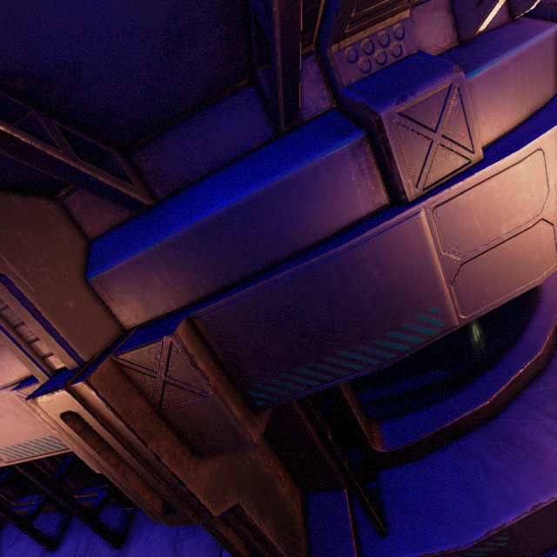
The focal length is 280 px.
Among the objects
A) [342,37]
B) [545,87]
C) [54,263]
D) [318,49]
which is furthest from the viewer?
[545,87]

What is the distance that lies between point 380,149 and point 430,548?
8.68ft

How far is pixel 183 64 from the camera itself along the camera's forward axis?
975mm

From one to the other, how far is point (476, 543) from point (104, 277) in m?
2.89

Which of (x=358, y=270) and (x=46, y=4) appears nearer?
(x=46, y=4)

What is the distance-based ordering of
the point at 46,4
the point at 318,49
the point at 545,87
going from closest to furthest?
the point at 46,4 < the point at 318,49 < the point at 545,87

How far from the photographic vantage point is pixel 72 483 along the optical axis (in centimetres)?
371

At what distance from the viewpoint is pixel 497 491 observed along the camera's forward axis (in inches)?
79.9

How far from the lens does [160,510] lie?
1492mm

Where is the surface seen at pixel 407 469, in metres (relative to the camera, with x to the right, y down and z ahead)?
(1.08, 1.60, 2.33)

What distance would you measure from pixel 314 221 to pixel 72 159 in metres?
0.92

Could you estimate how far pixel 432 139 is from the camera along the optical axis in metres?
1.16

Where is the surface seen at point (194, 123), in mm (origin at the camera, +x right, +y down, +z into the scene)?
(-370, -685, 1229)

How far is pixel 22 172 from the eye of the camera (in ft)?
3.71

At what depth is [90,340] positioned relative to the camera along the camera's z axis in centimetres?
130

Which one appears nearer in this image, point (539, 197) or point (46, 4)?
point (46, 4)

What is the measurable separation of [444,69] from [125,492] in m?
2.52

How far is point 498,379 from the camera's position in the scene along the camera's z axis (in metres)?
2.40

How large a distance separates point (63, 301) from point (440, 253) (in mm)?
1684

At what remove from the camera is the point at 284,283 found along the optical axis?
3.89 feet

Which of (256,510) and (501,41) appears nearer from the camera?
(501,41)

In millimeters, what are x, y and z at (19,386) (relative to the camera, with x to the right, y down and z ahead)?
(-1430, 598, 1538)

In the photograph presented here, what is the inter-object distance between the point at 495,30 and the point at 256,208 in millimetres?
1711
